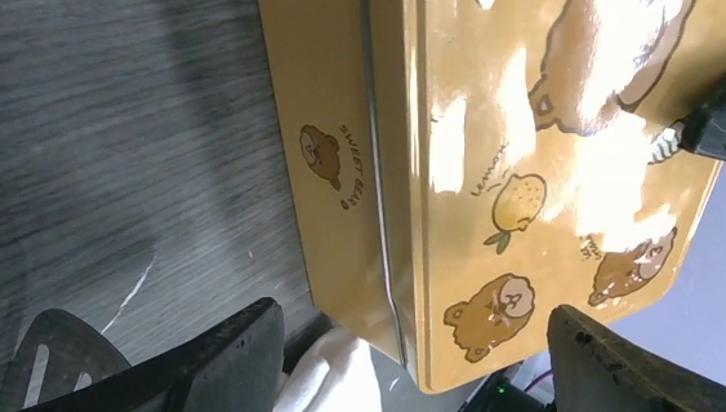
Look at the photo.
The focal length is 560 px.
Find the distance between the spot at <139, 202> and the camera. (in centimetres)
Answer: Looks like 14.1 centimetres.
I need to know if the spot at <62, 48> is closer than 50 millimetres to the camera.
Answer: No
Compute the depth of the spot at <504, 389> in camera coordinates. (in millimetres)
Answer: Approximately 640 millimetres.
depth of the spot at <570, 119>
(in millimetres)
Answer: Roughly 142 millimetres from the viewpoint.
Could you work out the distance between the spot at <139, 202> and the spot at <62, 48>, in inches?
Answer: About 1.6 inches.
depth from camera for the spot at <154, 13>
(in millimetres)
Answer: Roughly 124 millimetres.
